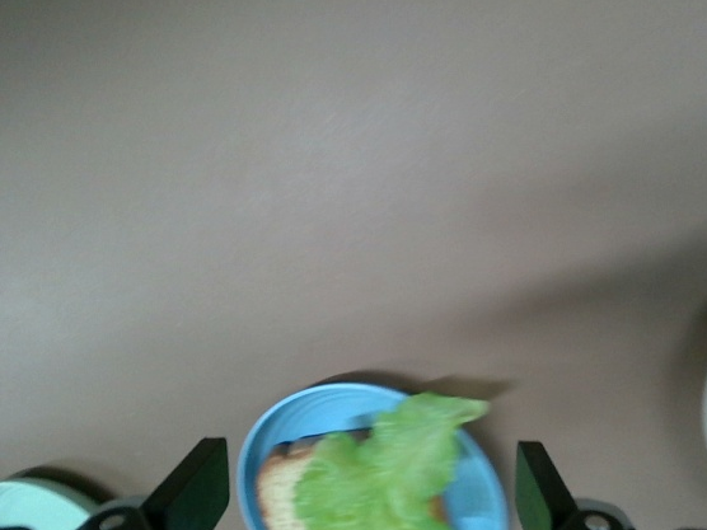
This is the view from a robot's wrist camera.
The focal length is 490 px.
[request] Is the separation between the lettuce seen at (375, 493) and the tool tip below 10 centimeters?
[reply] Nope.
